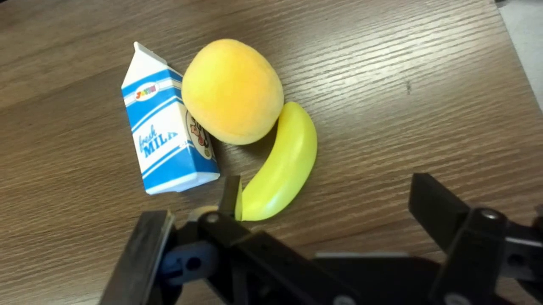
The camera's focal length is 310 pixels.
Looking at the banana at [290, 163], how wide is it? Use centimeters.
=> Probably around 3 centimeters.
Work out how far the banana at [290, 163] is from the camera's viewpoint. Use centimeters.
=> Its depth is about 21 centimeters.
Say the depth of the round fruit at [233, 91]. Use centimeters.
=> Estimated at 18 centimeters.
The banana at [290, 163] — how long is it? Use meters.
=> That's around 0.08 meters.
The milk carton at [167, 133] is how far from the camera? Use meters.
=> Roughly 0.20 meters.
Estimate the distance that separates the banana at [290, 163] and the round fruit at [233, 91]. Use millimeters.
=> Approximately 61 millimeters.
